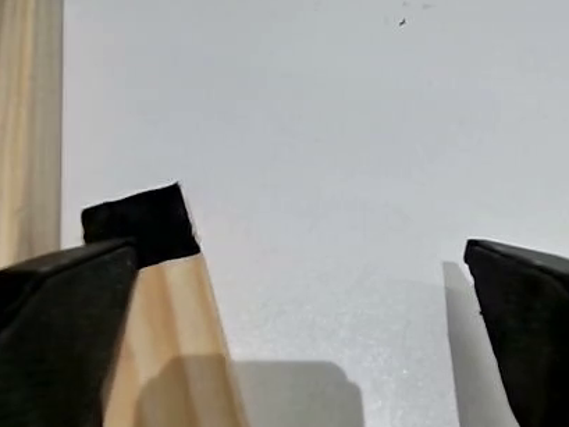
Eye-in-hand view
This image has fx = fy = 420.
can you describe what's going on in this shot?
a plain whitish surface fills most of the view, with a strip of light wood along the left edge. a wooden piece with a black end comes up from the bottom left, and dark gripper fingers poke in from both sides. there are soft shadows near the bottom.
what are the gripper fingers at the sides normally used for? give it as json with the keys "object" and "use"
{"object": "gripper fingers", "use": "grasping and holding things"}
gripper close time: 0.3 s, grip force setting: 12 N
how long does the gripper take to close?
the gripper close time is 0.3 s.
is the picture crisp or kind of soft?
it's kind of soft and a bit grainy, with little fine detail.
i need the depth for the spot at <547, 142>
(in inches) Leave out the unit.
4.8
